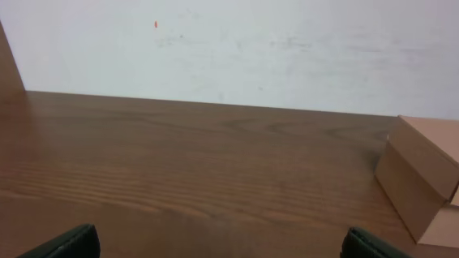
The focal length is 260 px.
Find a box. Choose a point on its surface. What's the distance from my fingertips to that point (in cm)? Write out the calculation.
Where the fingertips would meet: pixel (215, 239), depth: about 9.5 cm
Box: pixel (426, 165), depth: about 29.0 cm
Ahead = object depth - fingertip depth = 29.0 - 9.5 = 19.5 cm
Right of the fingertips: about 23.3 cm
Down from the fingertips: about -1.3 cm
Straight-line distance = sqrt(ahead^2 + right^2 + down^2) = sqrt(19.5^2 + 23.3^2 + (-1.3)^2) = 30.4 cm
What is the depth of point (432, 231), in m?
0.291
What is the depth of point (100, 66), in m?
0.617
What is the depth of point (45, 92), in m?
0.666
